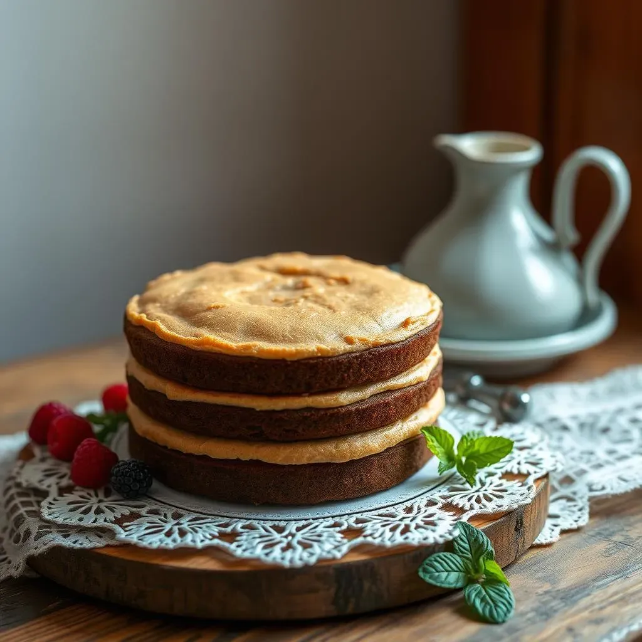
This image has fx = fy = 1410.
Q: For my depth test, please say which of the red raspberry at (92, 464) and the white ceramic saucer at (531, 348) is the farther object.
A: the white ceramic saucer
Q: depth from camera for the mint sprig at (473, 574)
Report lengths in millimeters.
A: 656 mm
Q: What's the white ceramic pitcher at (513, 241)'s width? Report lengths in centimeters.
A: 13.0 cm
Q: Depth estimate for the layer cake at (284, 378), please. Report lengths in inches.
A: 26.6 in
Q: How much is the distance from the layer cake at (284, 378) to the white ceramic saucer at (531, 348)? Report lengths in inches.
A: 9.9 in
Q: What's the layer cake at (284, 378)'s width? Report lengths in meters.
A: 0.153 m
